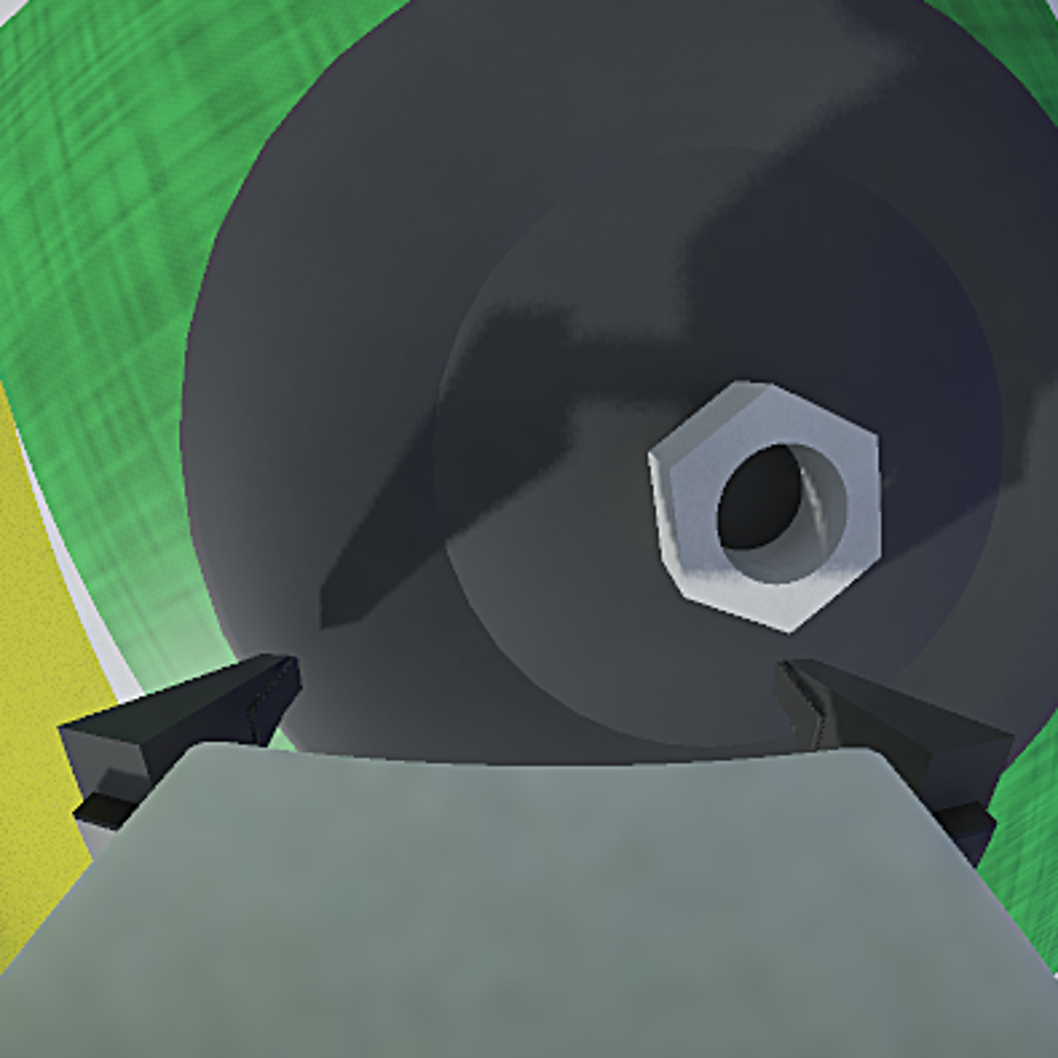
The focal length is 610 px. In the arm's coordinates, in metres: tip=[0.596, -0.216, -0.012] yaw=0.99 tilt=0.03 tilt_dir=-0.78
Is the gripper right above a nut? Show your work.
Nut: at (820, 520)
Going straight down, the gripper lands at: (537, 638)
Gap right in the image ≈ 0.054 m
Gap up in the image ≈ 0.028 m
Image right, in the arm's axes = (cos(yaw), sin(yaw)) = (cos(0.99), sin(0.99)) = (0.549, 0.836)
Image up, in the arm's axes = (-sin(yaw), cos(yaw)) = (-0.836, 0.549)
Move = gap right × image right + gap up × image up = 0.054 × (0.549, 0.836) + 0.028 × (-0.836, 0.549) = (0.006, 0.061) m
Goal = tip + move = (0.596, -0.216) + (0.006, 0.061) = (0.602, -0.155) m
Distance to move = √(0.006² + 0.061²) = 0.061 m
Lined up (within 0.02 m)? 0.061 ≥ 0.02, so no
